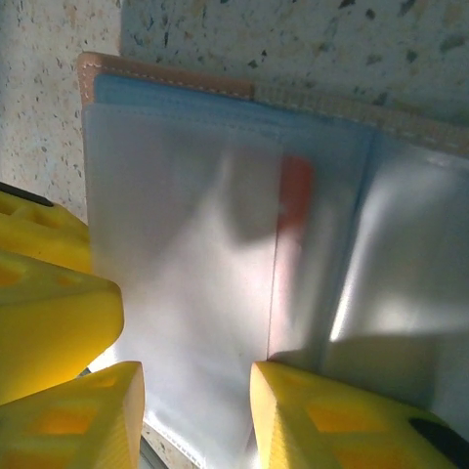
Which way, and how far, should the hand shift sideways to be centered on the red card at (x=294, y=191) (metres)? 0.017 m right
Which way, and how far, should the hand shift sideways to be centered on the flat sleeve at (x=182, y=254) (metres)? 0.004 m left
How far to go forward till I'm level with the flat sleeve at (x=182, y=254) (metres)? 0.016 m
